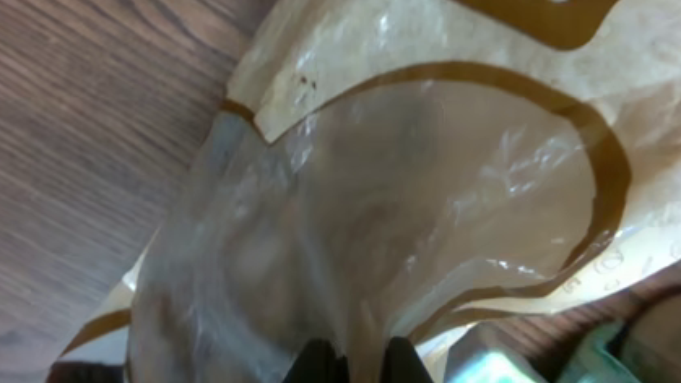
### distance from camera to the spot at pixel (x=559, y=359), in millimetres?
approximately 239 mm

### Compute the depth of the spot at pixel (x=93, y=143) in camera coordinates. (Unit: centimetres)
approximately 20.9 cm

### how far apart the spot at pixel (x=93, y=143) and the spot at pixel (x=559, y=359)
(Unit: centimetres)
approximately 22.2 cm

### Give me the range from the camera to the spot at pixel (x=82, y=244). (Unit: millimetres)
approximately 221 mm

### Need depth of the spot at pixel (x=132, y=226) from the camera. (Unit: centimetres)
approximately 21.9 cm

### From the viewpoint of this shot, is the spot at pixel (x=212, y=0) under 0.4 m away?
yes

